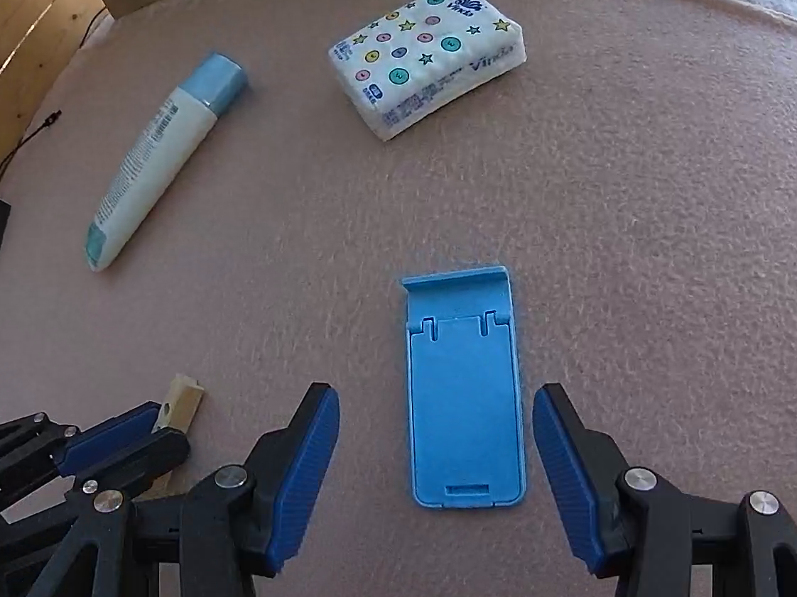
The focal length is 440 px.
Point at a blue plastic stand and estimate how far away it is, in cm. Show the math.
Position in the image: (464, 395)
Edges: (407, 391), (520, 386)
Size in the image = √((520 - 407)² + (391 - 386)²) = 113 px
Real size ≈ 3.7 cm
Distance = focal length × real size / size in the image = 440 × 3.7 / 113 = 14.4 cm
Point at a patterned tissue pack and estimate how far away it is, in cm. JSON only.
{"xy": [429, 57], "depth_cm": 15.7}
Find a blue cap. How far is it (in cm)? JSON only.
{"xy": [215, 83], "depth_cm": 20.0}
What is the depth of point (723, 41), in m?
0.158
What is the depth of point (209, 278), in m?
0.185
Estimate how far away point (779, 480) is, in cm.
10.1
